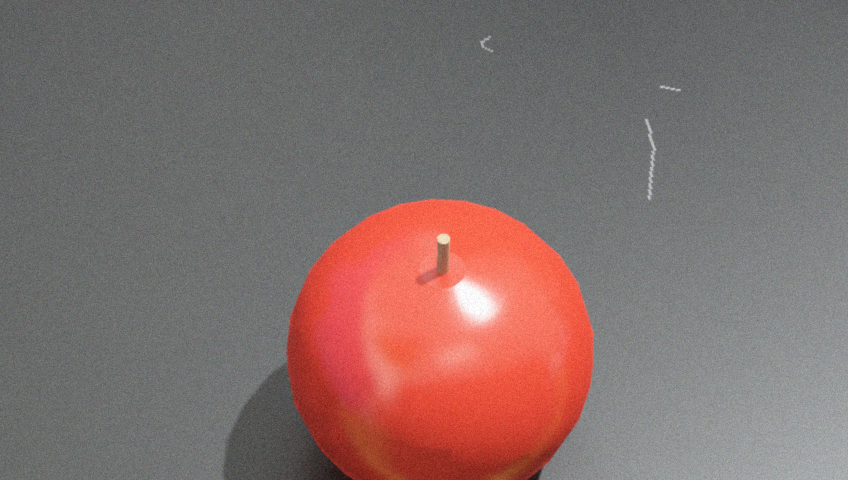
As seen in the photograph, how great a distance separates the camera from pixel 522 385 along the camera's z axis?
0.42 meters

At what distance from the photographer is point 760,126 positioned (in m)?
0.52

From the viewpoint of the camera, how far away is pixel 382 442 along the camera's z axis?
16.54 inches

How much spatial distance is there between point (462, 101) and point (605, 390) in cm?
9.0

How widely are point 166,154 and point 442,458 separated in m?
0.13

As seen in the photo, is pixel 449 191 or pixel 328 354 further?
pixel 449 191

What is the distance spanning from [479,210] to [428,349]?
0.04 m

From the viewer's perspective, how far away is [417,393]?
414mm

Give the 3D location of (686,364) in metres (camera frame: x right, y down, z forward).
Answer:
(0.059, 0.028, 0.479)

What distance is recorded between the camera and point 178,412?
470 millimetres

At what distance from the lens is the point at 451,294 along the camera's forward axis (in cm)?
41.8

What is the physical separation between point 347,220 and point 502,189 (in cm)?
3.8

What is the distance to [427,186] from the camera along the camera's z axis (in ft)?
1.67

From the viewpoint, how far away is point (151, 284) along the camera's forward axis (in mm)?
490

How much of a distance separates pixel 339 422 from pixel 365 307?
0.02 m

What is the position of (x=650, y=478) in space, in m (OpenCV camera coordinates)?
(0.049, 0.052, 0.461)

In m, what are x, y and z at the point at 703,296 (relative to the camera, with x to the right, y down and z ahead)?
(0.064, 0.013, 0.490)

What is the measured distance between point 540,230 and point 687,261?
0.04 m

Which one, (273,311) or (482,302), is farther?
(273,311)

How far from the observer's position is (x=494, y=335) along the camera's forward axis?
0.42 metres

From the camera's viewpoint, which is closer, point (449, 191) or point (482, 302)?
point (482, 302)
